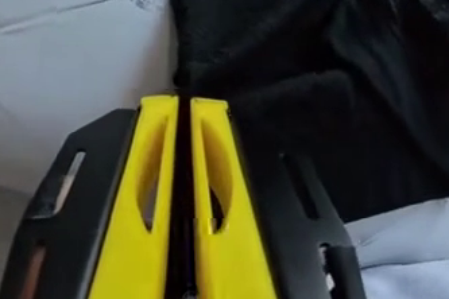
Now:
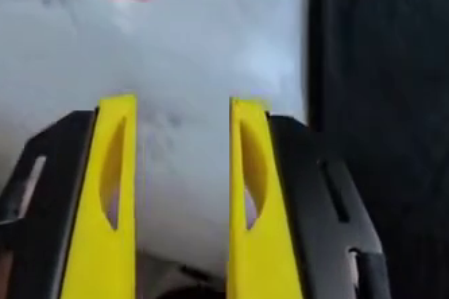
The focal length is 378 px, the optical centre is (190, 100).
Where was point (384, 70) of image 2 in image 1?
out of view
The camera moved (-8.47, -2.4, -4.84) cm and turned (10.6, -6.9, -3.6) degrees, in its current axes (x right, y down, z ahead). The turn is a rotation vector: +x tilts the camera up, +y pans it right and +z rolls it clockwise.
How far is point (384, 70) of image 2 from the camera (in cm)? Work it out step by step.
In image 1: out of view, so can't triangulate
Estimated depth ≈ 35.4 cm
